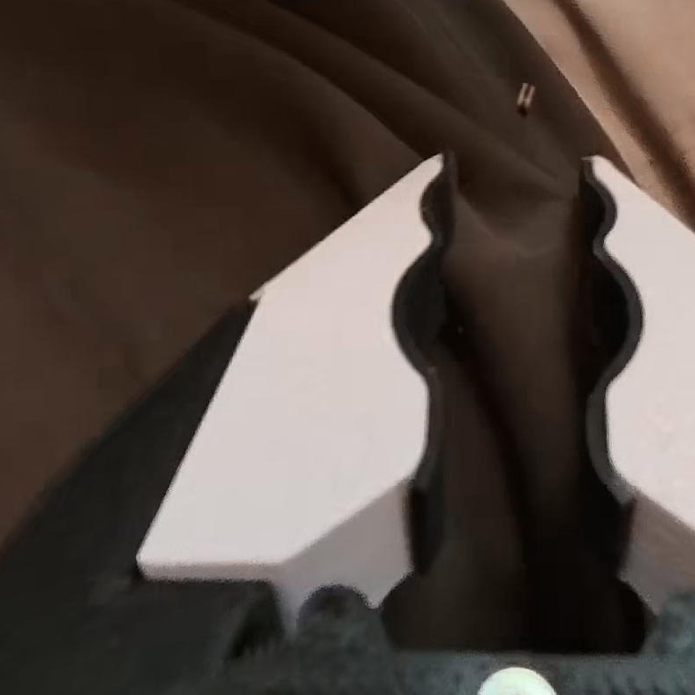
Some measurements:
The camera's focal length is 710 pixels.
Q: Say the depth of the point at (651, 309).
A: 3.4in
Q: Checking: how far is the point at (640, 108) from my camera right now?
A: 6.9in
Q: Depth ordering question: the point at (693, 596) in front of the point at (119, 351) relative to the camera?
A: Yes
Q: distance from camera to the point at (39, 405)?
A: 5.4in
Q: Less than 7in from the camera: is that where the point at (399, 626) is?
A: Yes
